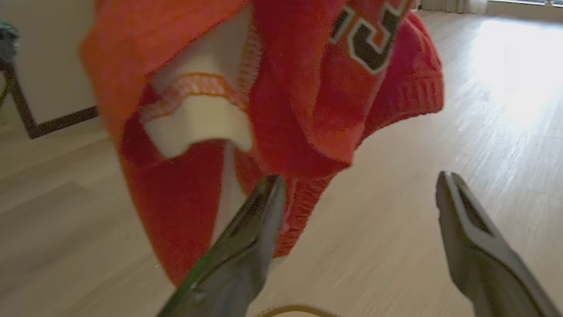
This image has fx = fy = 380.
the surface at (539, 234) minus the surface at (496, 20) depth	-197.2 cm.
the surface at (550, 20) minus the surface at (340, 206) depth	178.6 cm.
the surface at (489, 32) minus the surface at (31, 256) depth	149.7 cm.
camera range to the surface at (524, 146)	110.3 cm.
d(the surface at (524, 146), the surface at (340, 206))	66.3 cm.
